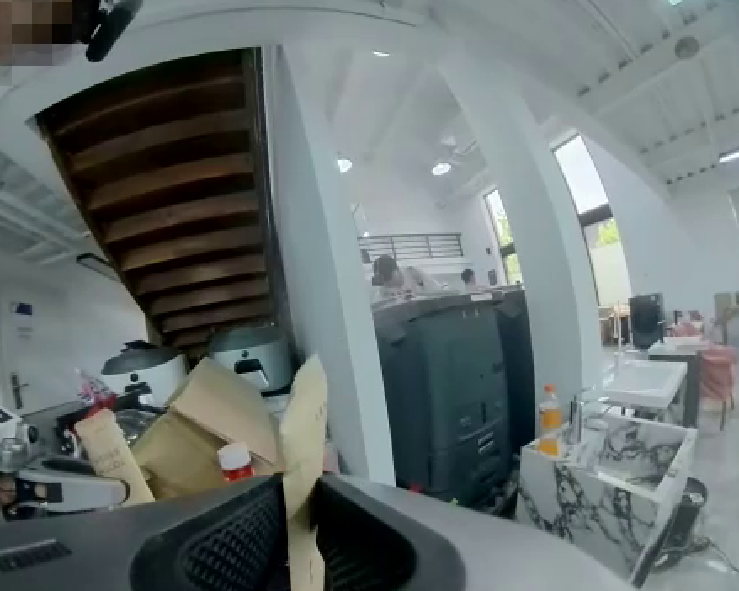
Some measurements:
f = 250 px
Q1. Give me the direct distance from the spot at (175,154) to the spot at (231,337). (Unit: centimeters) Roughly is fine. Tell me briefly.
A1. Looks like 122 cm.

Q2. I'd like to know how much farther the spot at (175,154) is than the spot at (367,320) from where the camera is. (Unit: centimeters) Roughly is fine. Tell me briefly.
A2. Looks like 39 cm.

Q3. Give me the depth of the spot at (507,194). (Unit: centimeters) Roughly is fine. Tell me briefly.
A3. 116 cm or so.

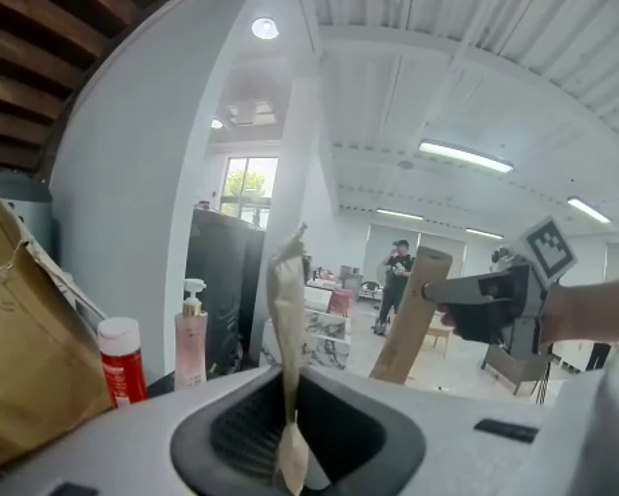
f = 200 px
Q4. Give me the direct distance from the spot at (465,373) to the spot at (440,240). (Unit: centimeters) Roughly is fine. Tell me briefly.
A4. Looks like 326 cm.

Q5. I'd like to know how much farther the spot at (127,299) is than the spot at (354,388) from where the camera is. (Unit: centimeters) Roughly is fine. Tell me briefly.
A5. Looks like 54 cm.

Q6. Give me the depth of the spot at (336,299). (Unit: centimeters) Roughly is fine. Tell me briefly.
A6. 382 cm or so.

